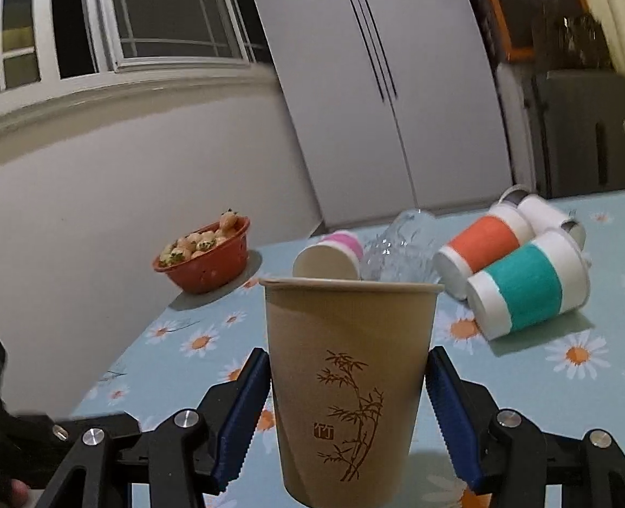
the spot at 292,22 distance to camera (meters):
1.37
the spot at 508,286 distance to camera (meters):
0.21
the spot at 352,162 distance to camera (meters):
1.62
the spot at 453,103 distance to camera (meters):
1.32
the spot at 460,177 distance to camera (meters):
1.47
